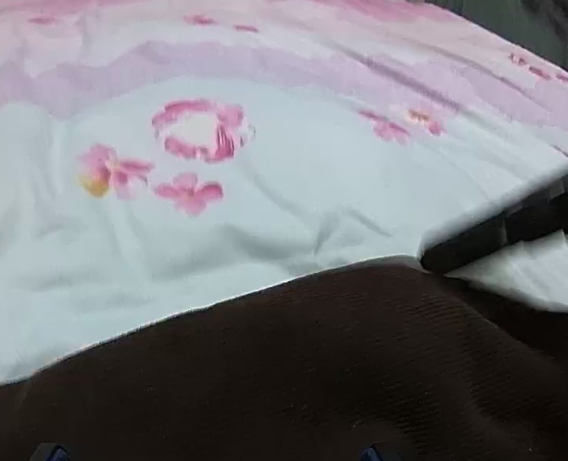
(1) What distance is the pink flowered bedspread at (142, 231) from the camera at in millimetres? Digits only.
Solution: 254
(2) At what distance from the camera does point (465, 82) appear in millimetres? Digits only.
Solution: 559
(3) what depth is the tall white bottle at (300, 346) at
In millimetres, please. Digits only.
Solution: not found
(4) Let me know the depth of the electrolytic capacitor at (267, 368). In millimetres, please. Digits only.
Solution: not found
